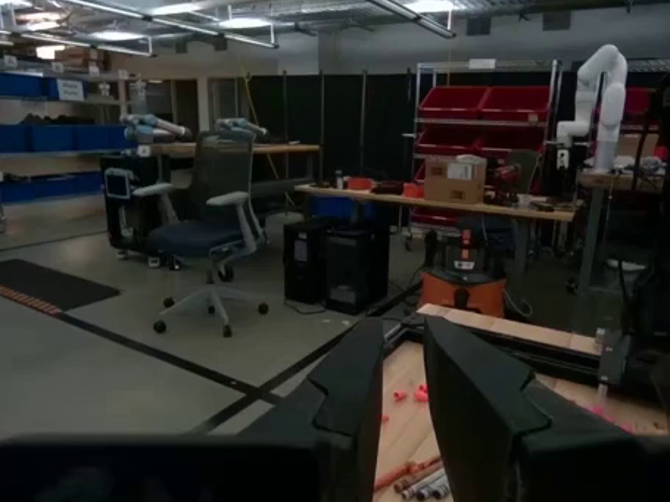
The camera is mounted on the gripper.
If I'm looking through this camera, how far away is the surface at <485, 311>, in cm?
Estimated at 251.8 cm.
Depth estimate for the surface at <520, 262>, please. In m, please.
2.775 m or so.
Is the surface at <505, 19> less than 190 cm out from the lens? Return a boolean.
false
